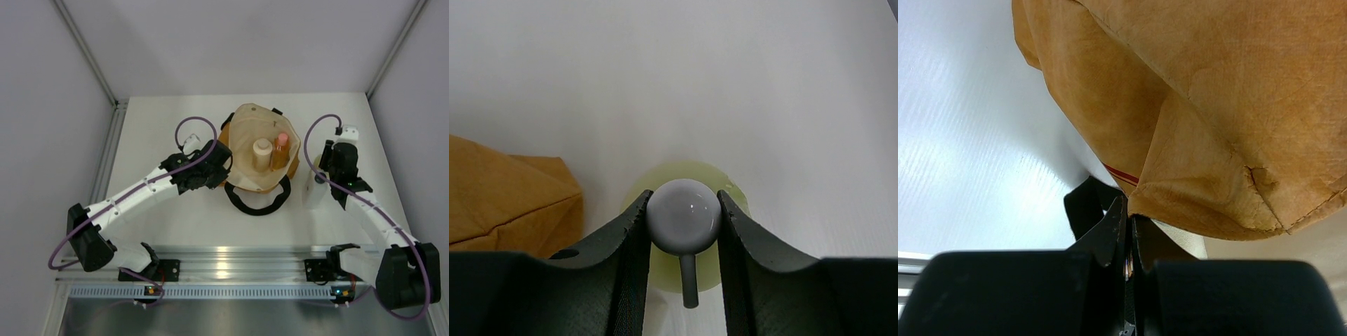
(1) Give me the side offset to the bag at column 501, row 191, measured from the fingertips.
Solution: Left 11.2 cm
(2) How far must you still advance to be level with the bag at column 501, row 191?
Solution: Roughly 1.9 cm
